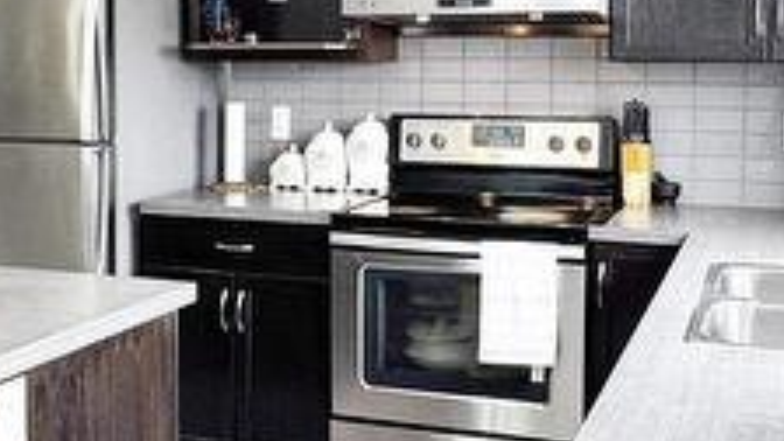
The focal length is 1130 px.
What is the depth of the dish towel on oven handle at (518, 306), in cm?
310.0
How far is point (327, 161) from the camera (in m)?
3.857
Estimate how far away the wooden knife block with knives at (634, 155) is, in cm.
345.5
